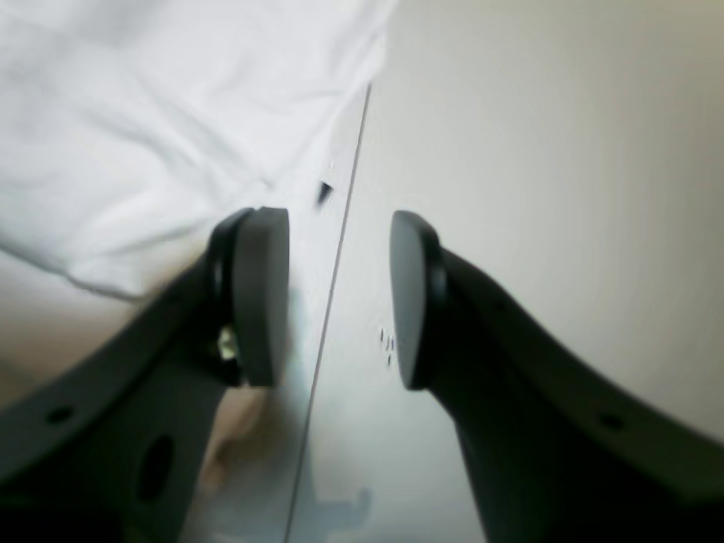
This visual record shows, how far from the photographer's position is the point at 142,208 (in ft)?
0.49

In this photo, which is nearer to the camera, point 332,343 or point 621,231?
point 332,343

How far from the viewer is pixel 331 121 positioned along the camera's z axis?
0.18 m

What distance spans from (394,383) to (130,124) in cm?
15.4

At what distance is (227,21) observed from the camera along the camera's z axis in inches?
6.19

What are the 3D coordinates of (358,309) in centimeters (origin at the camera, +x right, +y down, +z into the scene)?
(-0.2, 1.7, 18.8)

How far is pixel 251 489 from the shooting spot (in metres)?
0.17

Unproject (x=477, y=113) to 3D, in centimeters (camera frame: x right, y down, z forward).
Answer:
(5.8, -7.9, 21.2)

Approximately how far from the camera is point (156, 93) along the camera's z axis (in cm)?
14.4

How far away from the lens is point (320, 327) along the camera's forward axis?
0.18 meters

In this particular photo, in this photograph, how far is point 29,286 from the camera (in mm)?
134

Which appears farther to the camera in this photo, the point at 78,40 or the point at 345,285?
the point at 345,285

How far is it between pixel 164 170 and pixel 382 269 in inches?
3.93

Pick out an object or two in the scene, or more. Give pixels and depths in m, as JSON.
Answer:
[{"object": "bare table", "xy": [568, 151], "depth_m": 0.240}]

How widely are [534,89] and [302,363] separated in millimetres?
188

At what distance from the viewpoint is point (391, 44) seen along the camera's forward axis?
0.19m

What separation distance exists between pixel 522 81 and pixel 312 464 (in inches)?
8.59

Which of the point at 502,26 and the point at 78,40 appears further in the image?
the point at 502,26
